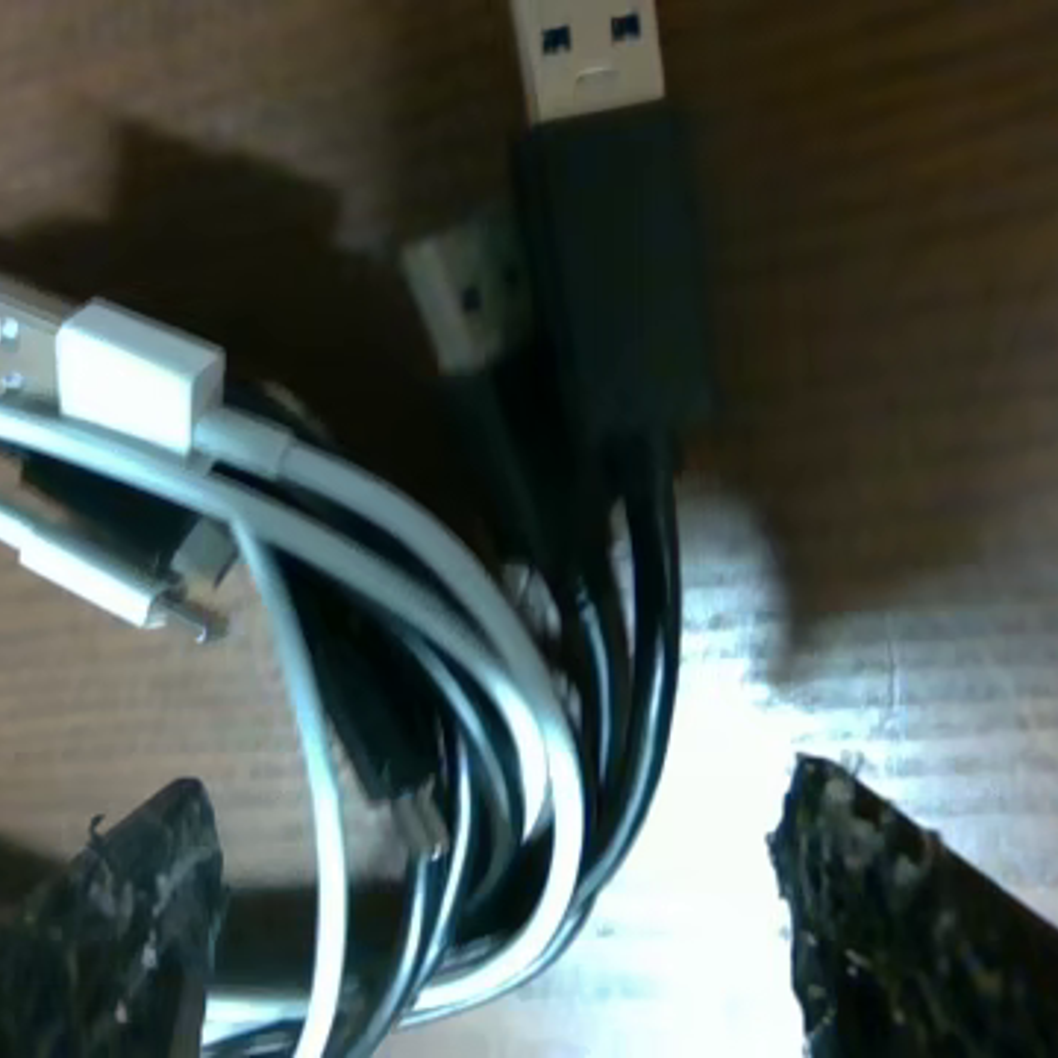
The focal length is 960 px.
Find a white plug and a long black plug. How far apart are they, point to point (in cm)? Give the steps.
White plug: pixel (119, 362), depth: about 9.1 cm
Long black plug: pixel (603, 177), depth: about 8.0 cm
Difference across the image: about 4.7 cm
Depth difference = 9.1 - 8.0 = 1.1 cm
Straight-line distance = sqrt(difference across the image^2 + depth difference^2) = sqrt(4.7^2 + 1.1^2) = 4.8 cm
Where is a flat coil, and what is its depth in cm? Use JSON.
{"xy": [136, 592], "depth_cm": 10.4}
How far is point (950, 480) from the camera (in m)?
0.097
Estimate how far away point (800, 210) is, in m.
0.092
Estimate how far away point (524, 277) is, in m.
0.092
